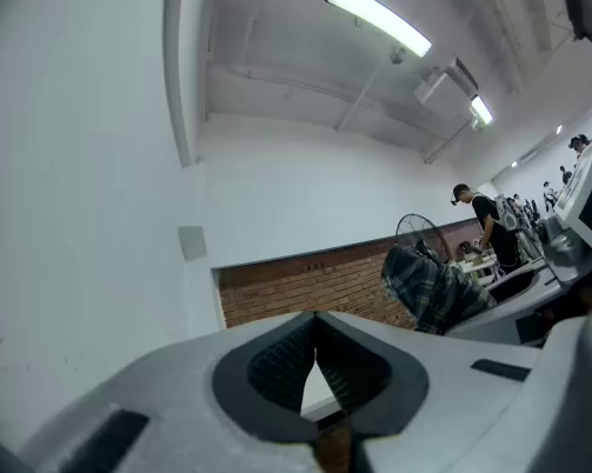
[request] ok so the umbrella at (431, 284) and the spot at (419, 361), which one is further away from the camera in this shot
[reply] the umbrella at (431, 284)
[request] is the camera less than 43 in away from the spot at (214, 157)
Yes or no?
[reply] no
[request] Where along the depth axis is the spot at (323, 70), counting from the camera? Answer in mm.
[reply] 1505 mm
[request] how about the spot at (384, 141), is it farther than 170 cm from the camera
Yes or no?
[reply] yes
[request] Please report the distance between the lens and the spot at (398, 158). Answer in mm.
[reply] 2576 mm
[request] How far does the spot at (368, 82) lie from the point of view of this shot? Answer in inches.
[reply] 66.1 in
